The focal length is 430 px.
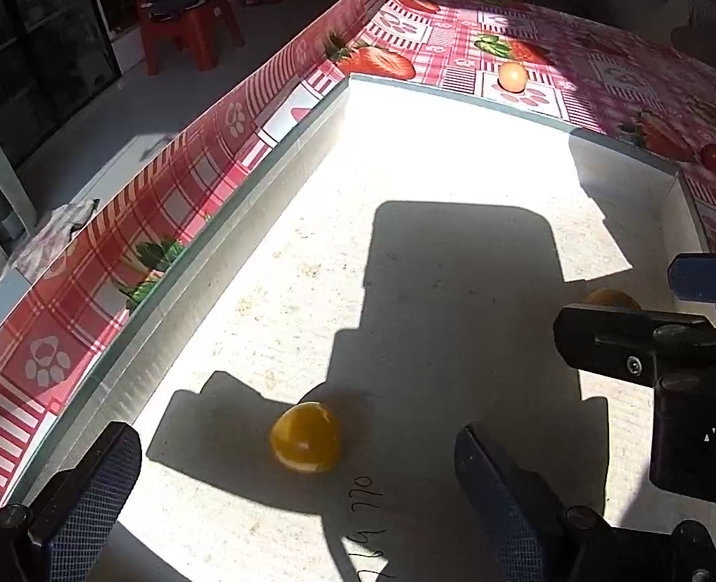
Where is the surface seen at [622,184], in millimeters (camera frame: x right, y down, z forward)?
(156, -62, 214)

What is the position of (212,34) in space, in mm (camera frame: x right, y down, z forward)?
(-623, -1188, 1657)

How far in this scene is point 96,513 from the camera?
7.2cm

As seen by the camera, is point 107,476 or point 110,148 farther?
point 110,148

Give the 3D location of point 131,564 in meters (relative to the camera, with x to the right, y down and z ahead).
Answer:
(-0.068, 0.086, 0.102)

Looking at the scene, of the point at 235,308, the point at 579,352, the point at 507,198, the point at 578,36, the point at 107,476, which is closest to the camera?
the point at 107,476

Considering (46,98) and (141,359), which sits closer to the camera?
(141,359)

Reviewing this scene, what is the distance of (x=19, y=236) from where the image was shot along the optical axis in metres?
1.014

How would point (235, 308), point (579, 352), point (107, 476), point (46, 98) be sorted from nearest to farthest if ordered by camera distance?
point (107, 476), point (579, 352), point (235, 308), point (46, 98)

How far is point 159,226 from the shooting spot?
0.168m

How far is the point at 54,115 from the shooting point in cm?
135.0

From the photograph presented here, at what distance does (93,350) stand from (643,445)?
21.0 cm

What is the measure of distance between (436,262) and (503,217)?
0.160 feet

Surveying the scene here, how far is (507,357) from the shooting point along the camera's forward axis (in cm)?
15.5

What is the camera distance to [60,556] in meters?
0.055

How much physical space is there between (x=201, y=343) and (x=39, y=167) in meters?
1.642

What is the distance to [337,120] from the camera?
230 millimetres

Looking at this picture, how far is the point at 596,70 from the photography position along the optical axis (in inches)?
14.27

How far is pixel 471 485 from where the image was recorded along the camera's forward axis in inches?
3.86

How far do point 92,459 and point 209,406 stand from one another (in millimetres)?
62

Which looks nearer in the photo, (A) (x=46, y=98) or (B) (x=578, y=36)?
(B) (x=578, y=36)

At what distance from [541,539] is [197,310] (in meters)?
0.138

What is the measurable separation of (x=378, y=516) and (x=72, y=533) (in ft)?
0.284
